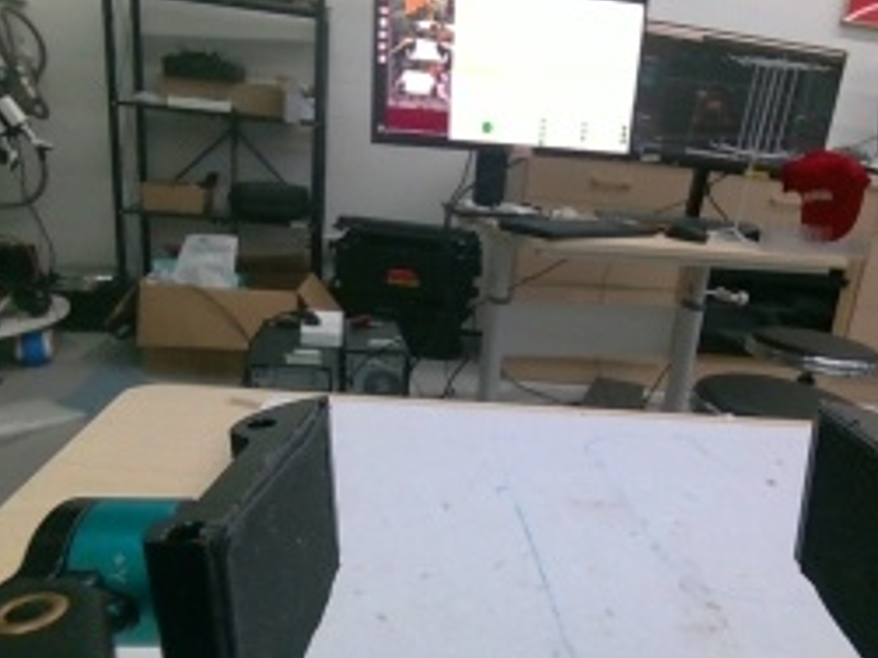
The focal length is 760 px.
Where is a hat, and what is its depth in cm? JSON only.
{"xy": [823, 176], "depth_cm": 169.2}
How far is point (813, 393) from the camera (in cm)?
143.7
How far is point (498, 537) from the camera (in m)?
0.321
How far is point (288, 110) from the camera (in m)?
2.888
